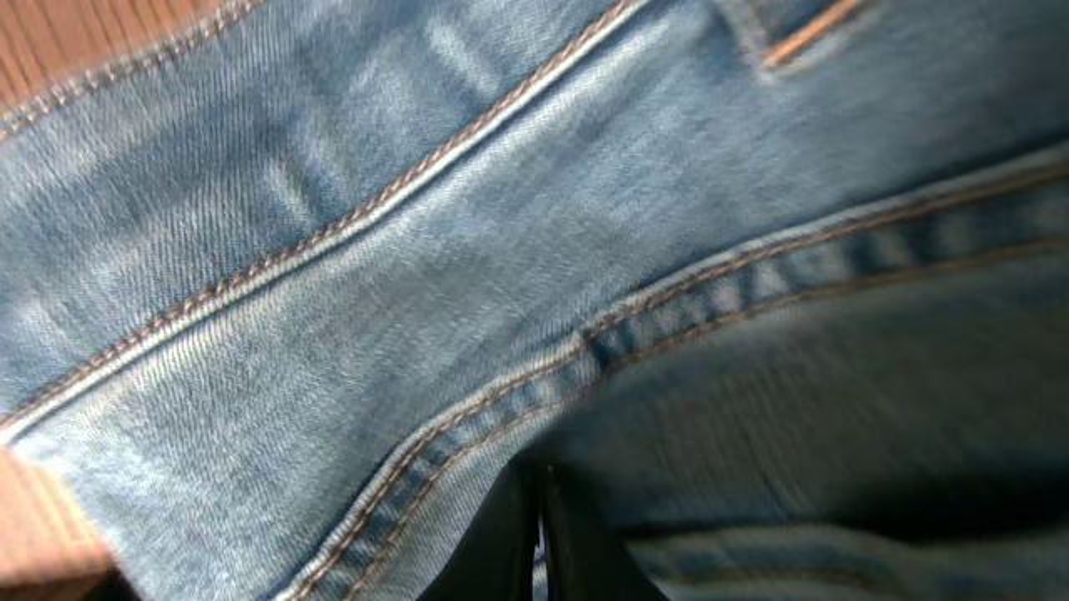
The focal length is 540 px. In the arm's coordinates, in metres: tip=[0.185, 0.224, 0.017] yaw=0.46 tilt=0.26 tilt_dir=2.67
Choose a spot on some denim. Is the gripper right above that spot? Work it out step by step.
Denim: pixel (658, 181)
Going straight down, the gripper lands at: (555, 418)
Error right in the image ≈ 0.019 m
Error up in the image ≈ 0.053 m
Image right, in the arm's axes = (cos(yaw), sin(yaw)) = (cos(0.46), sin(0.46)) = (0.896, 0.444)
Image up, in the arm's axes = (-sin(yaw), cos(yaw)) = (-0.444, 0.896)
Move = error right · image right + error up · image up = 0.019 · (0.896, 0.444) + 0.053 · (-0.444, 0.896) = (-0.007, 0.056) m
Goal = tip + move = (0.185, 0.224) + (-0.007, 0.056) = (0.178, 0.280) m
Distance to move = √((-0.007)² + 0.056²) = 0.056 m
Lined up (within 0.02 m)? 0.056 ≥ 0.02, so no
